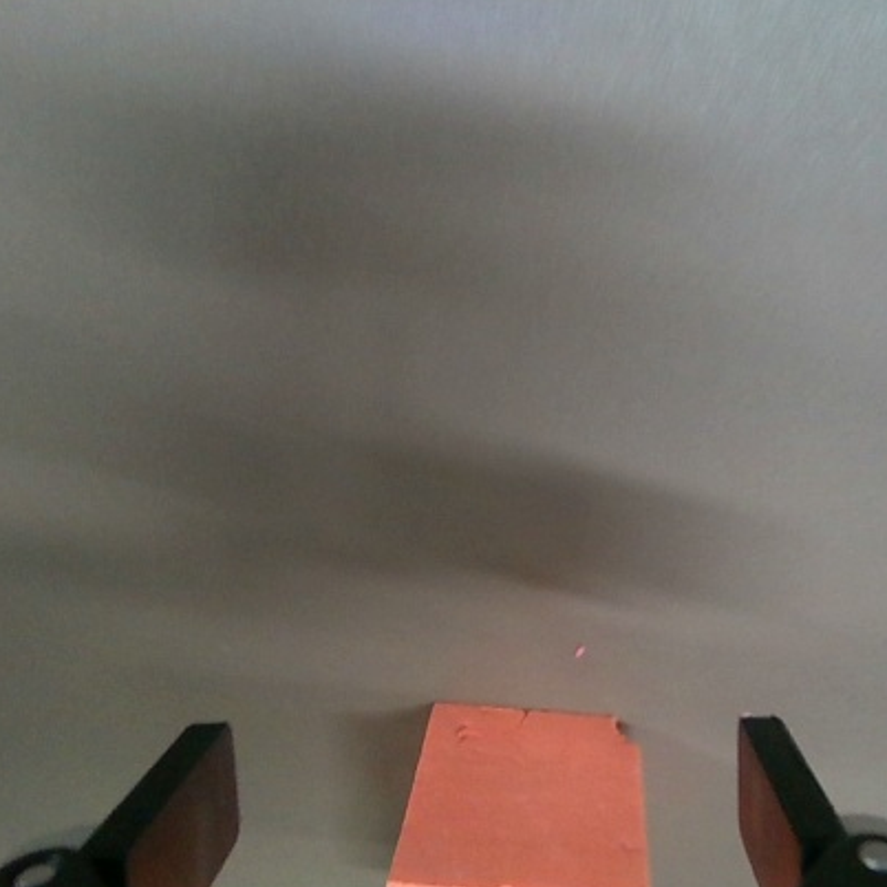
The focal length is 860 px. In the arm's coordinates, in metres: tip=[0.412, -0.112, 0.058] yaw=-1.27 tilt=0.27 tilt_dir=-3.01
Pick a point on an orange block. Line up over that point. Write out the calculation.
Orange block: at (524, 846)
Going straight down, the gripper lands at: (512, 561)
Gap right in the picture ≈ 0.004 m
Gap up in the picture ≈ -0.051 m
Picture right, in the arm's axes = (cos(yaw), sin(yaw)) = (cos(-1.27), sin(-1.27)) = (0.296, -0.955)
Picture up, in the arm's axes = (-sin(yaw), cos(yaw)) = (0.955, 0.296)
Move = gap right · picture right + gap up · picture up = 0.004 · (0.296, -0.955) + (-0.051) · (0.955, 0.296) = (-0.048, -0.019) m
Target = tip + move = (0.412, -0.112) + (-0.048, -0.019) = (0.364, -0.131) m
Length of the move = √((-0.048)² + (-0.019)²) = 0.052 m
Lined up already (within 0.02 m)? 0.052 ≥ 0.02, so no
